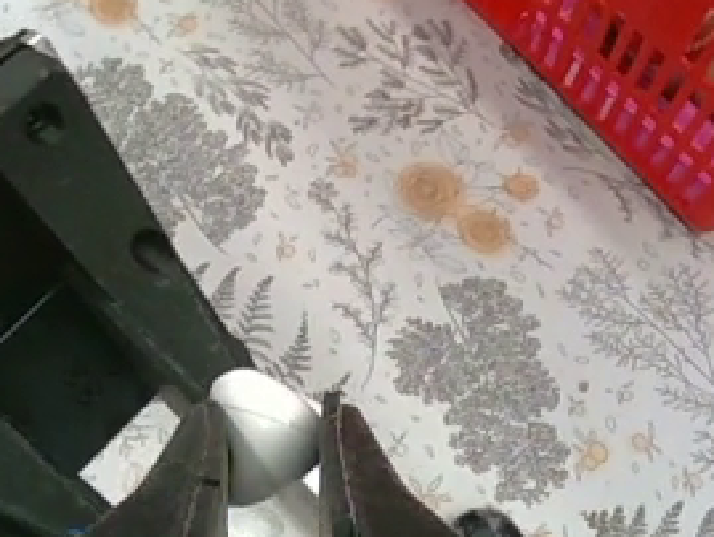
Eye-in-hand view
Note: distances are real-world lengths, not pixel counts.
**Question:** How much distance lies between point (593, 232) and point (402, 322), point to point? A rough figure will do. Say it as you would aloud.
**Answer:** one hundred twenty-nine millimetres

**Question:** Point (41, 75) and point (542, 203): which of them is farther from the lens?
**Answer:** point (542, 203)

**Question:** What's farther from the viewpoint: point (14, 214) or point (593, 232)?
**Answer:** point (593, 232)

